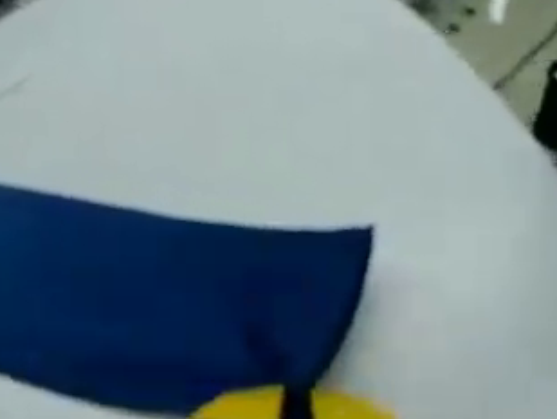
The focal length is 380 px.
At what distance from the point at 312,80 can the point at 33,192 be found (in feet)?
0.714

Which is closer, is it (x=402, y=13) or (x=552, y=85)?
(x=402, y=13)

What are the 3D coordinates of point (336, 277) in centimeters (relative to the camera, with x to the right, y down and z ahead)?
(2.3, 2.7, 14.6)

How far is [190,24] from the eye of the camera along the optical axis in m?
0.368

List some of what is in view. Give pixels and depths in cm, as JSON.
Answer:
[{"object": "tabletop", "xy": [291, 87], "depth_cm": 25.8}, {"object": "blue sleeve", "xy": [137, 295], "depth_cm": 15.6}]

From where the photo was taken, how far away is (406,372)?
13.3 cm

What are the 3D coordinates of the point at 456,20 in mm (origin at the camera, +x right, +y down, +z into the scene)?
(1049, -1121, 1864)

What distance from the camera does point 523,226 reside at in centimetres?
16.2

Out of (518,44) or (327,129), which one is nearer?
(327,129)

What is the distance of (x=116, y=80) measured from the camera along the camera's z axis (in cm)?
31.7

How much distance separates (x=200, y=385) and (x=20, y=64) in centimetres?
54.2

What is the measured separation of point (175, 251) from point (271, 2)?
0.323m

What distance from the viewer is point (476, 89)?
23.2 cm

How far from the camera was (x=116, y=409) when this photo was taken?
0.454 ft

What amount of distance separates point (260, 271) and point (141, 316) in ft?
0.184

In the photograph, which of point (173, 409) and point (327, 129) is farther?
point (327, 129)

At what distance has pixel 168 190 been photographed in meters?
0.214

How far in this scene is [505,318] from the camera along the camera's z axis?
5.39 inches
